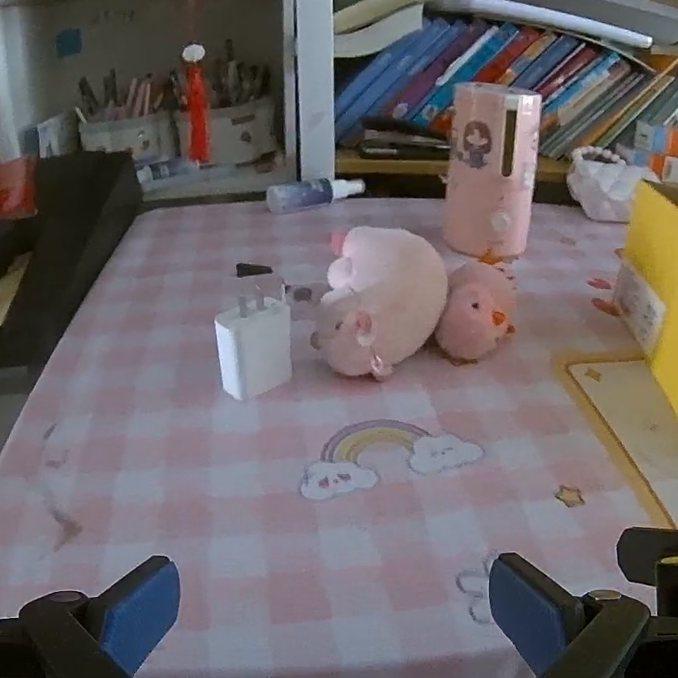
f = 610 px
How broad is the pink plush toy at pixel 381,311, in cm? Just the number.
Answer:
7.5
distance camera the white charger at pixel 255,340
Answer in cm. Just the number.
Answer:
36.0
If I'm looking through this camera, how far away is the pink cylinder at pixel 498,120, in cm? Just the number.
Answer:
47.8
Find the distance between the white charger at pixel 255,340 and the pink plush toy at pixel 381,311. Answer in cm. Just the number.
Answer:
7.9
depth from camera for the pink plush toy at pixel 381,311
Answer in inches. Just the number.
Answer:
14.4
